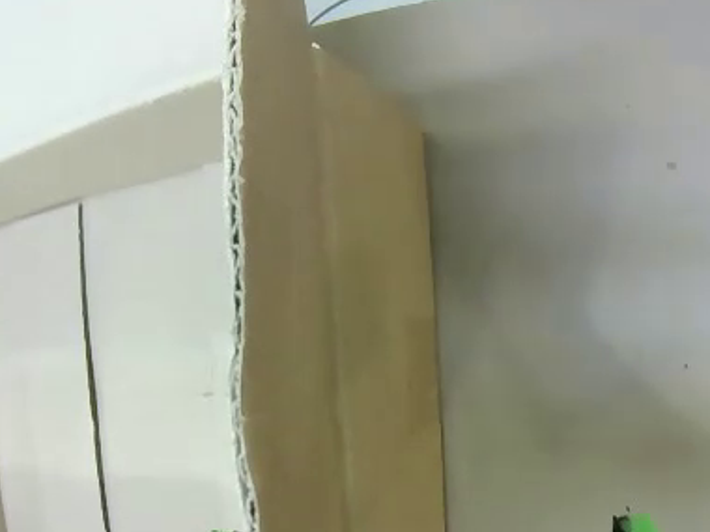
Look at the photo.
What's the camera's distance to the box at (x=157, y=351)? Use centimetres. 37.2 cm
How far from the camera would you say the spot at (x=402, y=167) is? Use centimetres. 28.4 cm
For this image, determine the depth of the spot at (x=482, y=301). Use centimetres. 29.6 cm
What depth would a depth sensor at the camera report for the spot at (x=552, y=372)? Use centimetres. 28.0 cm
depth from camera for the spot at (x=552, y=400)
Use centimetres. 27.9 cm
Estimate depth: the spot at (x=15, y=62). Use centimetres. 29.1 cm
